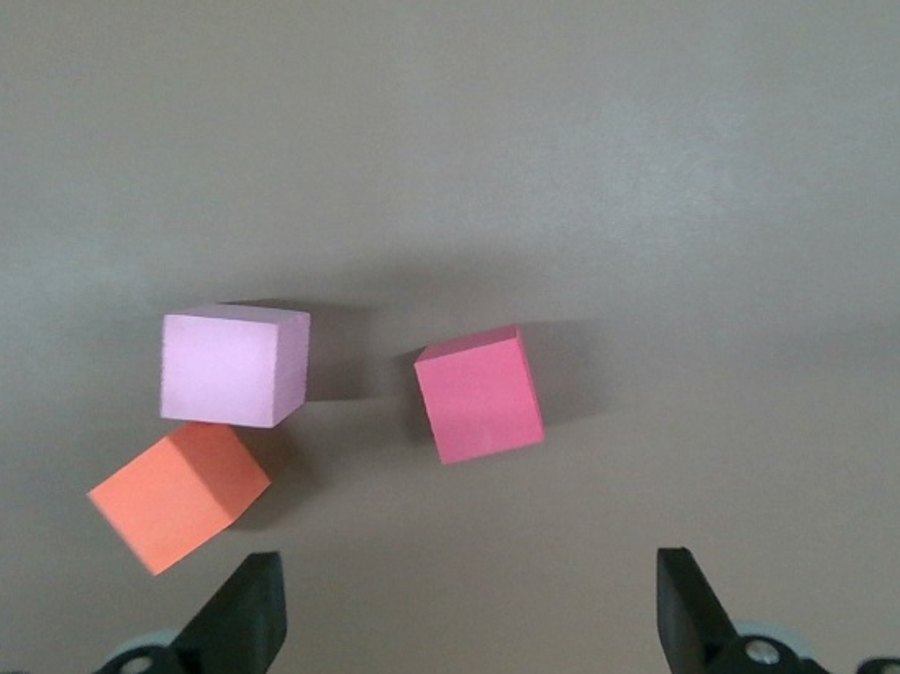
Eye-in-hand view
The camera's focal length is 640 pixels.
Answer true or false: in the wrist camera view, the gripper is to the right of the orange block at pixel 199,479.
True.
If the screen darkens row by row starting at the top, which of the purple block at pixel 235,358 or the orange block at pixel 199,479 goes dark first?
The purple block.
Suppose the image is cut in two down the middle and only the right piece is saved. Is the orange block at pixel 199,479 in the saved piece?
No.
